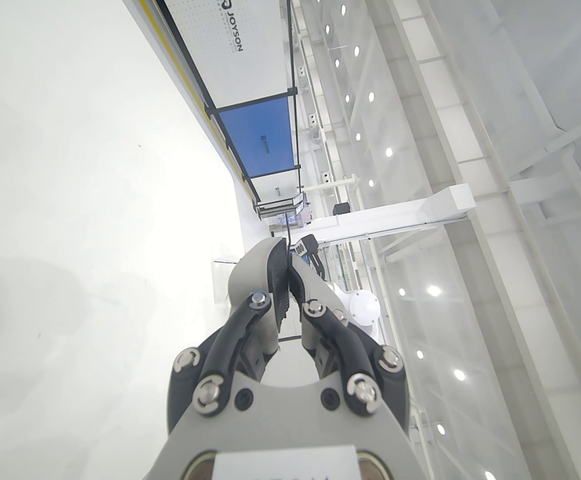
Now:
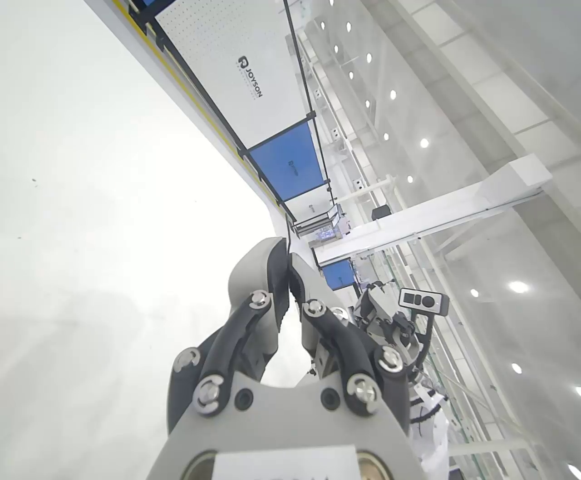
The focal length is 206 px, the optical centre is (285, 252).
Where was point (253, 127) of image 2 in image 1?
[227, 85]
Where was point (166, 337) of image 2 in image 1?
[73, 317]
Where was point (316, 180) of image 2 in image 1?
[286, 163]
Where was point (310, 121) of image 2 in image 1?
[290, 97]
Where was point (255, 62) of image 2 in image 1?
[240, 7]
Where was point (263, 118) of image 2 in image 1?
[240, 79]
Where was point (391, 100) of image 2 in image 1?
[369, 102]
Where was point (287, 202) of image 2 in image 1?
[253, 180]
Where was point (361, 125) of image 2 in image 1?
[338, 119]
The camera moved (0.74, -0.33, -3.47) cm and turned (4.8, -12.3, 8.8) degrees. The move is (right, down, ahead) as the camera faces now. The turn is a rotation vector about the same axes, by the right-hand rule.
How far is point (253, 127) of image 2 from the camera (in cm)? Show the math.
In image 1: (227, 85)
Lens distortion: small
Without the rotation = (227, 85) rotated by (-4.8, 12.3, -8.8) degrees = (254, 125)
Disparity in y = 125 - 127 = -2 px, too small to triangulate
Estimated depth ≈ 228.0 cm
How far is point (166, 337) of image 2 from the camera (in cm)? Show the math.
In image 1: (73, 317)
Lens distortion: too large to triangulate
Estimated depth ≈ 21.5 cm
